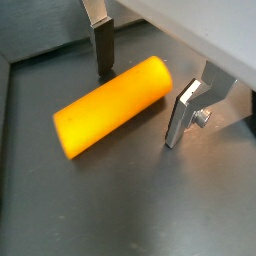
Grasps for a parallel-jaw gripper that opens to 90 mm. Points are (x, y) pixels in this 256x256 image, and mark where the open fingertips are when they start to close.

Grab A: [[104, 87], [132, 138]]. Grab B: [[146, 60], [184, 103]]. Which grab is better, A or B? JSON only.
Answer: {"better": "A", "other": "off_balance"}

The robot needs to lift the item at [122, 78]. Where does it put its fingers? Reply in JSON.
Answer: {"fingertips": [[96, 83], [136, 150]]}

